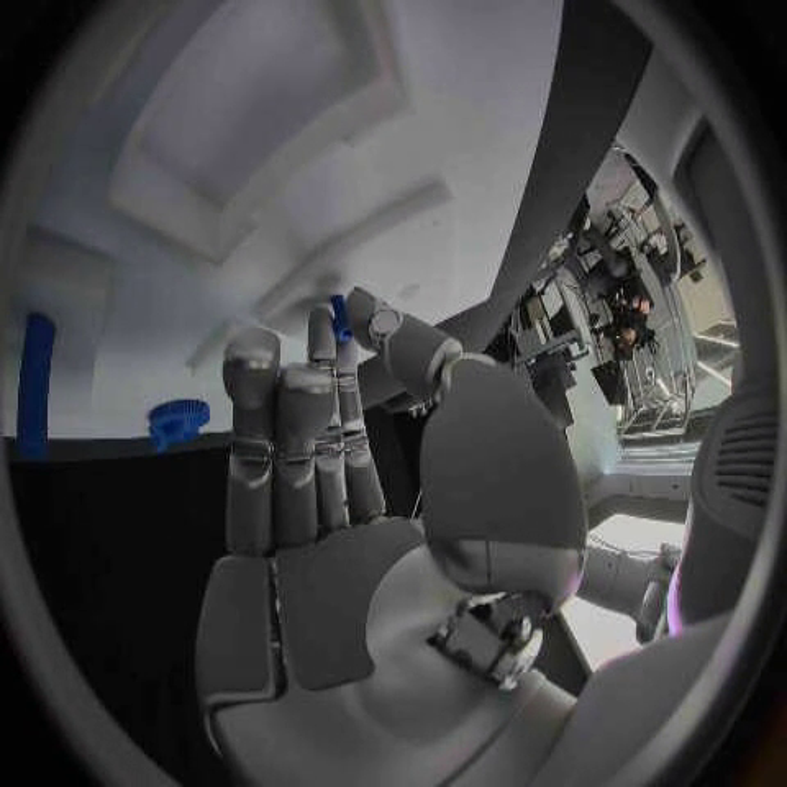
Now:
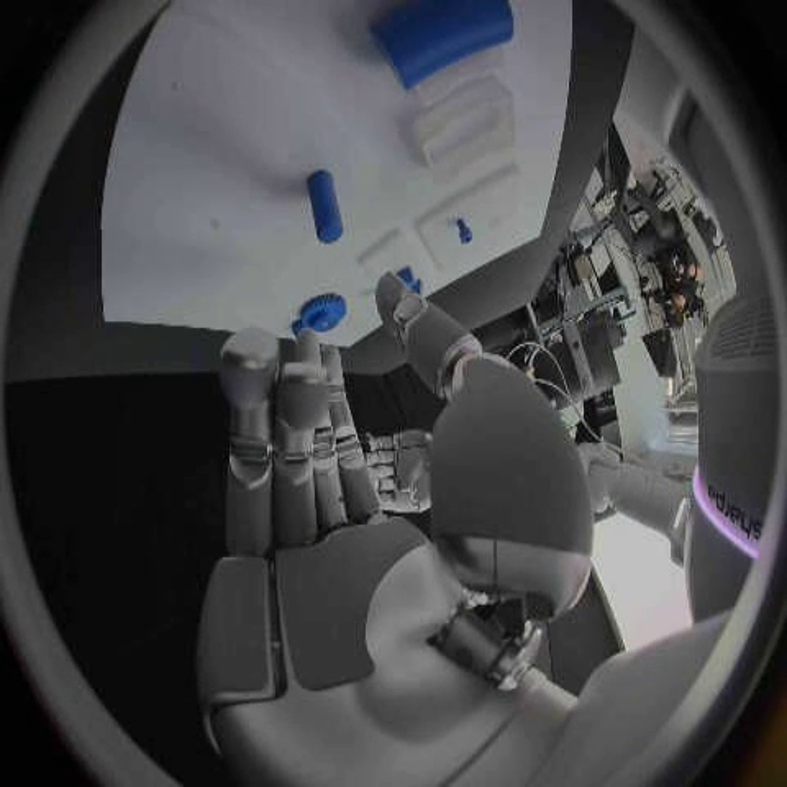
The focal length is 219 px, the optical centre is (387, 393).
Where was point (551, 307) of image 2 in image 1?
[502, 349]
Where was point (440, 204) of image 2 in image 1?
[289, 274]
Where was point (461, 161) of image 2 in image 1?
[300, 183]
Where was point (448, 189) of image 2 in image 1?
[294, 246]
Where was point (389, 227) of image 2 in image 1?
[212, 323]
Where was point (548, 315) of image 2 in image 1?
[498, 358]
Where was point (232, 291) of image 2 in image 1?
[59, 415]
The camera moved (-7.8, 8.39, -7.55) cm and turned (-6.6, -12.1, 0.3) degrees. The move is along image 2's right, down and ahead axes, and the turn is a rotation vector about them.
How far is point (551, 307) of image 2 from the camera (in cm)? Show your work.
In image 1: (502, 349)
Lens distortion: too large to triangulate
Estimated depth ≈ 123.0 cm
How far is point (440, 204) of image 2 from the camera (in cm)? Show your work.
In image 1: (289, 274)
Lens distortion: too large to triangulate
Estimated depth ≈ 17.5 cm
